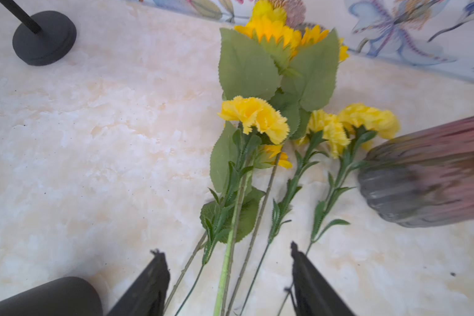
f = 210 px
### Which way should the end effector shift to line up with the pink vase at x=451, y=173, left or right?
right

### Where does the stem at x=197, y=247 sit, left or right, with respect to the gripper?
left

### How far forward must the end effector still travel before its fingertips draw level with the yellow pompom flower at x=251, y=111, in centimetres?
12.6 centimetres

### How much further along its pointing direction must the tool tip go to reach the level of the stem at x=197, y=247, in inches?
5.2 inches

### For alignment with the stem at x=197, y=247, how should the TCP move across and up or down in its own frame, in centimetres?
4.4 centimetres to the left / 14.7 centimetres down

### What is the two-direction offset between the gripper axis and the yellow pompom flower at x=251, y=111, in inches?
0.7 inches to the right / 1.2 inches up

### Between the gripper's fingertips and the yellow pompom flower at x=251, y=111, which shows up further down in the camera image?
the gripper's fingertips

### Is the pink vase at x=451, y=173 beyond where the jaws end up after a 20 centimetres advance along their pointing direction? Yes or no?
no

